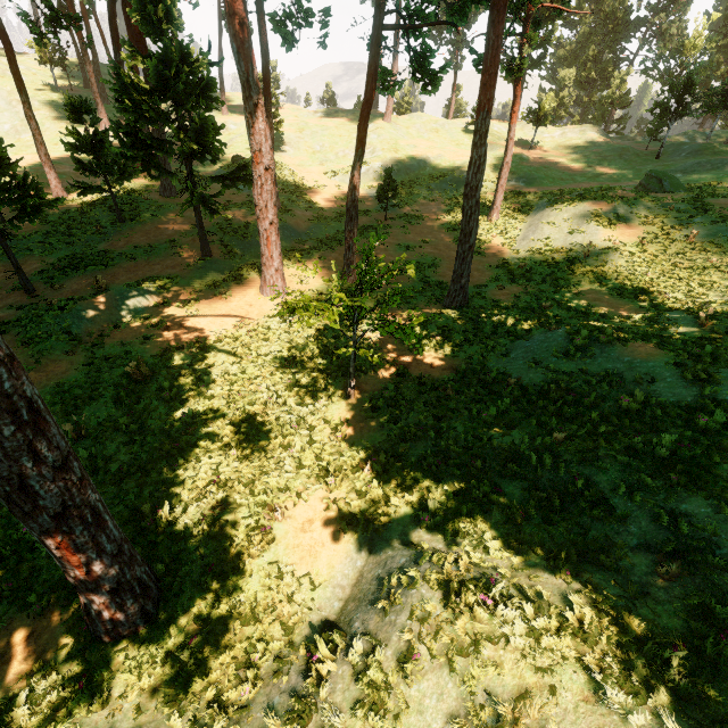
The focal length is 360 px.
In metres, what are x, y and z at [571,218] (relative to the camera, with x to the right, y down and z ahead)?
(12.74, -8.90, 22.34)

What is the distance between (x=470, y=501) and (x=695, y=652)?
4.05 meters

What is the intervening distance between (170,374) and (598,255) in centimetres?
2117

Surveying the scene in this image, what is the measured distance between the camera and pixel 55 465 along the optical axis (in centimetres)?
496

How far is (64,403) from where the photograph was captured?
11586mm

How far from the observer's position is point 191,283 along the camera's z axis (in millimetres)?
17969

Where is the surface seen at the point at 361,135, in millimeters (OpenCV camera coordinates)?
(-123, -9883, 15773)

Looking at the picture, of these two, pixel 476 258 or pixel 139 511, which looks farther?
pixel 476 258

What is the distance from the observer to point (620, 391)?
33.6 feet

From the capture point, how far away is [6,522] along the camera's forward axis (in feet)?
28.0

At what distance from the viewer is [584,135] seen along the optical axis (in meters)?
44.8

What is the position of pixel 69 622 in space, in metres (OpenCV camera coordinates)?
(-5.67, 4.99, 7.02)

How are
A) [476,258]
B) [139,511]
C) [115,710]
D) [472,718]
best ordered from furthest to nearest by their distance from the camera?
[476,258], [139,511], [115,710], [472,718]

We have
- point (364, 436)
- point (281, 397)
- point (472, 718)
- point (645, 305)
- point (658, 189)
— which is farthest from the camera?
point (658, 189)

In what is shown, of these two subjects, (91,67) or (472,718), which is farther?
(91,67)

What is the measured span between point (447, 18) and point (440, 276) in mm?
10660

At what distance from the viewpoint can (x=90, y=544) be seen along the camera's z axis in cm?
575

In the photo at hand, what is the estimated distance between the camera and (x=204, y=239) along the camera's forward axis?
757 inches

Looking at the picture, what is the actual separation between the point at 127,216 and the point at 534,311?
23.8 m

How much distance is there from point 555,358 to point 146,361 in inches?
570

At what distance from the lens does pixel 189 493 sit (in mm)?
9320

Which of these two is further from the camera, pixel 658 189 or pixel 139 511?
pixel 658 189

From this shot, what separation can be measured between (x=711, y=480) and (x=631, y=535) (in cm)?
183
